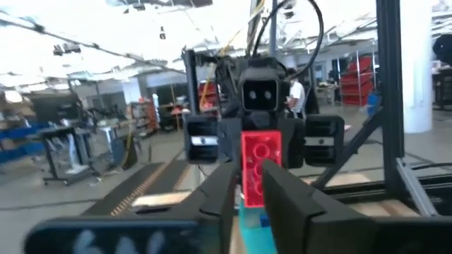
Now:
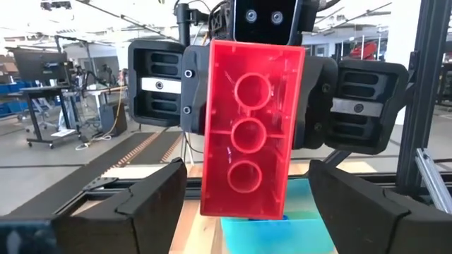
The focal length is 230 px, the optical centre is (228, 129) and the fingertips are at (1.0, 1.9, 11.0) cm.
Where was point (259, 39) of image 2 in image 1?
[259, 108]
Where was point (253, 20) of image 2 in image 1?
[254, 97]
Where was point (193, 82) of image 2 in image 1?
[225, 140]
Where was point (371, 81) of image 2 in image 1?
[327, 124]
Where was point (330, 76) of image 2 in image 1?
[300, 128]
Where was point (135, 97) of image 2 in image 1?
[189, 150]
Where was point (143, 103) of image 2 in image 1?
[193, 153]
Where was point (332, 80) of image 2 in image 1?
[302, 130]
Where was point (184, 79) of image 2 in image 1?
[220, 138]
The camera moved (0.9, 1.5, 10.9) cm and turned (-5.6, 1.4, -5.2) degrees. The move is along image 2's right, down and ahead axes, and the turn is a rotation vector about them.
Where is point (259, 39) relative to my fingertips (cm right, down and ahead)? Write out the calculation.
Match in image 1: (259, 108)
Lens distortion: small
Corrected for the turn = (259, 108) rotated by (5.6, -1.4, 5.2) degrees = (256, 88)
Shift in y = 88 - 39 = 49 px
Pixels from centre = 88 - 129 = -41 px
Depth = (focal length * move down - pixels from centre * move ahead) / shift = (230 * 1.5 - (-41) * 10.9) / 49 = (345 - (-446.9)) / 49 = 791.9 / 49 = 16.2 cm
Right of the camera = (x - centre x) * depth / focal length = (259 - 228) * 16.2 / 230 = 2.2 cm
Down from the camera = (y - centre y) * depth / focal length = (39 - 129) * 16.2 / 230 = -6.3 cm
Offset = (right, down, depth) - fingertips = (2.2, -6.3, 16.2) - (1.0, 1.9, 11.0) = (1.2, -8.2, 5.2) cm
Would the fingertips close on that exact spot? no
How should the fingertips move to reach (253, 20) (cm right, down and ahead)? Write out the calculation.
Match in image 1: (254, 97)
Lens distortion: small
Corrected for the turn = (254, 97) rotated by (5.6, -1.4, 5.2) degrees = (253, 76)
Shift in y = 76 - 20 = 56 px
Pixels from centre = 76 - 129 = -53 px
Depth = (focal length * move down - pixels from centre * move ahead) / shift = (230 * 1.5 - (-53) * 10.9) / 56 = (345 - (-577.7)) / 56 = 922.7 / 56 = 16.5 cm
Right of the camera = (x - centre x) * depth / focal length = (253 - 228) * 16.5 / 230 = 1.8 cm
Down from the camera = (y - centre y) * depth / focal length = (20 - 129) * 16.5 / 230 = -7.8 cm
Offset = (right, down, depth) - fingertips = (1.8, -7.8, 16.5) - (1.0, 1.9, 11.0) = (0.8, -9.7, 5.5) cm
Would the fingertips close on that exact spot? no
